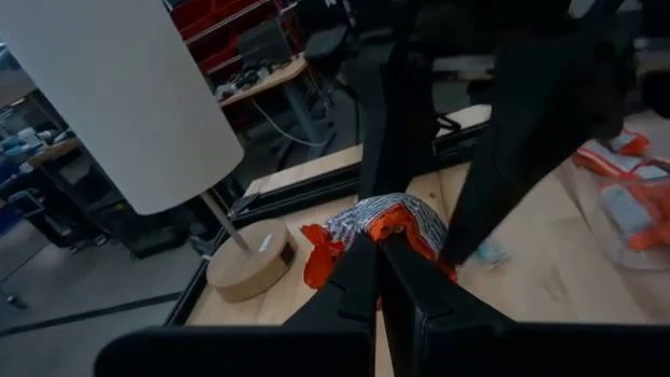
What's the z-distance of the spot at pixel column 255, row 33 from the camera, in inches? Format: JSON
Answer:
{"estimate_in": 110.6}
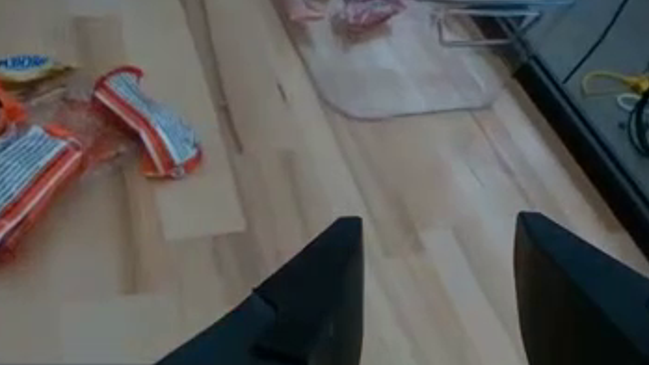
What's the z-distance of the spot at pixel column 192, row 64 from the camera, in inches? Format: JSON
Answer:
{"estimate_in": 15.4}
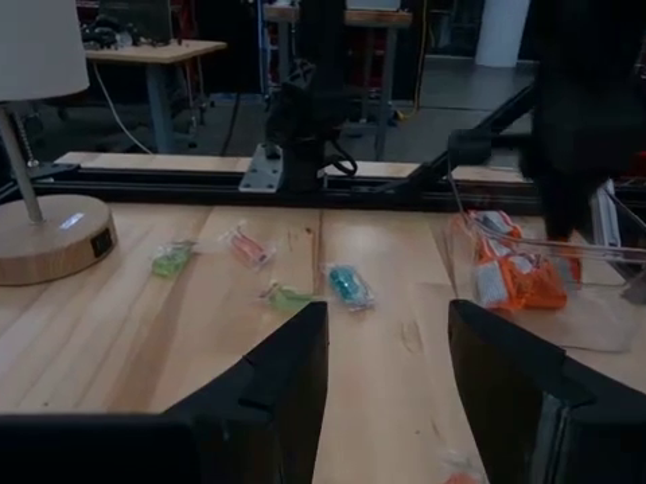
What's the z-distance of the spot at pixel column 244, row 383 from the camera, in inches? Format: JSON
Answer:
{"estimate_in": 2.6}
